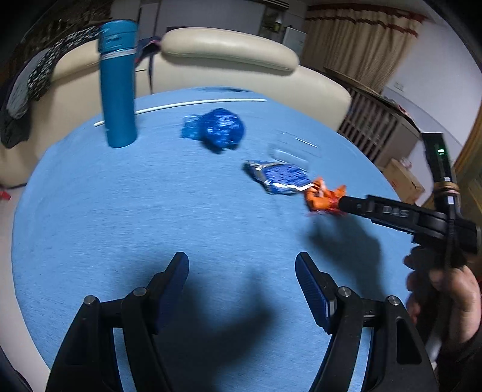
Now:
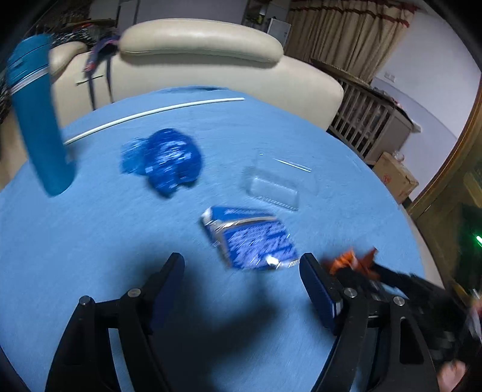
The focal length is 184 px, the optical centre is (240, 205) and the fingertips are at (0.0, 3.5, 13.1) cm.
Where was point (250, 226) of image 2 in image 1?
[279, 167]
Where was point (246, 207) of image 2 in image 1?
[273, 161]
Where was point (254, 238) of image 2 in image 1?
[282, 172]
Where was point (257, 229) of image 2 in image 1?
[284, 168]
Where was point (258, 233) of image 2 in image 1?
[284, 170]
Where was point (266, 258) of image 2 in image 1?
[291, 184]
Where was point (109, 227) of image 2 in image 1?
[173, 166]
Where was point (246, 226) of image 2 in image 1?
[276, 166]
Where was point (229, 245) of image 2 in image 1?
[267, 175]
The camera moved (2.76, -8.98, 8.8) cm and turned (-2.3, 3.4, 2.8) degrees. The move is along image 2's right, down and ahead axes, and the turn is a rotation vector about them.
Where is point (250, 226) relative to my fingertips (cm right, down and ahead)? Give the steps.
Same point in image 1: (279, 167)
Lens distortion: small
With the camera's turn undone = (279, 167) rotated by (2.3, -3.4, -2.8) degrees = (266, 158)
Parallax in y = 158 - 226 = -68 px
Pixels from centre = 158 - 205 = -47 px
Depth = (focal length * move down - pixels from centre * move ahead) / parallax = (184 * (-8.98) - (-47) * 8.8) / (-68) = (-1652.32 - (-413.6)) / (-68) = -1238.72 / (-68) = 18.2 cm
Right of the camera = (x - centre x) * depth / focal length = (250 - 240) * 18.2 / 184 = 1.0 cm
Down from the camera = (y - centre y) * depth / focal length = (226 - 205) * 18.2 / 184 = 2.1 cm
From the fingertips = (right, down, depth) - fingertips = (1.0, 2.1, 18.2) - (0.0, 3.5, 13.1) = (1.0, -1.4, 5.1) cm
Would closing now pinch that exact spot? no
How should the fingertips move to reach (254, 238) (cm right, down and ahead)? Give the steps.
Same point in image 1: (282, 172)
Lens distortion: small
With the camera's turn undone = (282, 172) rotated by (2.3, -3.4, -2.8) degrees = (269, 163)
Parallax in y = 163 - 238 = -75 px
Pixels from centre = 163 - 205 = -42 px
Depth = (focal length * move down - pixels from centre * move ahead) / parallax = (184 * (-8.98) - (-42) * 8.8) / (-75) = (-1652.32 - (-369.6)) / (-75) = -1282.72 / (-75) = 17.1 cm
Right of the camera = (x - centre x) * depth / focal length = (254 - 240) * 17.1 / 184 = 1.3 cm
Down from the camera = (y - centre y) * depth / focal length = (238 - 205) * 17.1 / 184 = 3.1 cm
From the fingertips = (right, down, depth) - fingertips = (1.3, 3.1, 17.1) - (0.0, 3.5, 13.1) = (1.3, -0.4, 4.0) cm
Would closing now pinch that exact spot? no
